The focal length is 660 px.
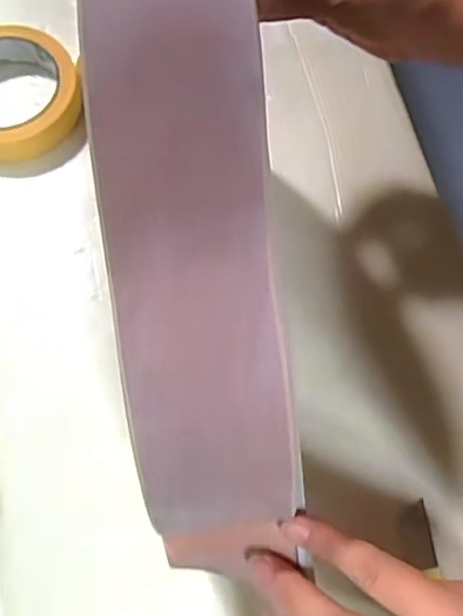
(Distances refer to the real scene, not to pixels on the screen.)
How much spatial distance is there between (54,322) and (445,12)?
30.3 centimetres

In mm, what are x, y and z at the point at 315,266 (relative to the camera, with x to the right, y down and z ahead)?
(58, -28, 450)

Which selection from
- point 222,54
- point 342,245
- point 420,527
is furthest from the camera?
point 342,245

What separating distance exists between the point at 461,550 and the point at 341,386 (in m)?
0.12

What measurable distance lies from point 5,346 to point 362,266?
0.24m

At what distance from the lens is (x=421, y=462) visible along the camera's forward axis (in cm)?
40.5

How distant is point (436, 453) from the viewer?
40.6 centimetres

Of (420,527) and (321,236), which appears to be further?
(321,236)

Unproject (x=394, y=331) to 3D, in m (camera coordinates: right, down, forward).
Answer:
(0.108, 0.016, 0.437)

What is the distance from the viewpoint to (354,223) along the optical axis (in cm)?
45.9

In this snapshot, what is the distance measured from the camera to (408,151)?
476mm

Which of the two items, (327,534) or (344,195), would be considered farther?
(344,195)

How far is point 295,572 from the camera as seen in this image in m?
0.29

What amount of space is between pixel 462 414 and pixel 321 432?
90 millimetres

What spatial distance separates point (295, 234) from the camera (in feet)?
1.50

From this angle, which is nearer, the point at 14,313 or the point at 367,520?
the point at 367,520

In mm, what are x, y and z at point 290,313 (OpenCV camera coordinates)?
(40, 4, 441)

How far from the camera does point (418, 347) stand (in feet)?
1.42

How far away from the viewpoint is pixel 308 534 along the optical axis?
29.4 cm

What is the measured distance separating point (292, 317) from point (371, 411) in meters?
0.08

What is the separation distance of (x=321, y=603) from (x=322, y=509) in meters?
0.12

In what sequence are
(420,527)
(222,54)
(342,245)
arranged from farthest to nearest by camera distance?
(342,245), (420,527), (222,54)

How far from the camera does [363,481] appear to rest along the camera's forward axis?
0.40 metres
